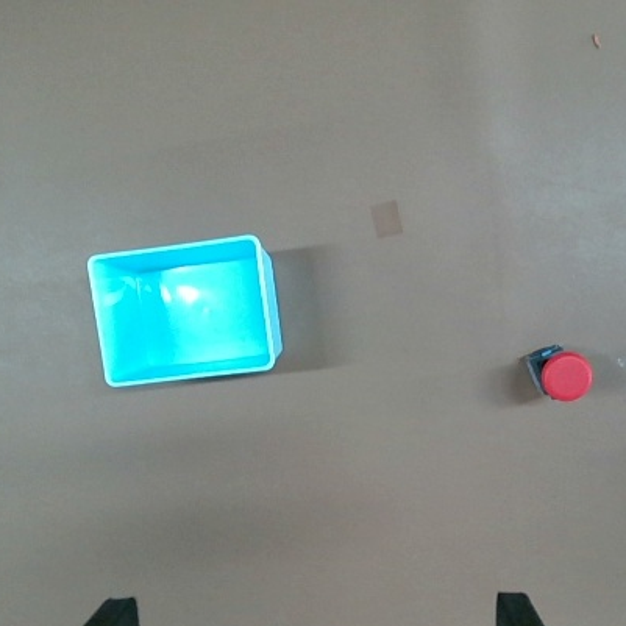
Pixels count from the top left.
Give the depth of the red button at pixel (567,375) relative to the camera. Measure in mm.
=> I'd estimate 469 mm.
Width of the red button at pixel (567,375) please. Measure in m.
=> 0.038 m, roughly.
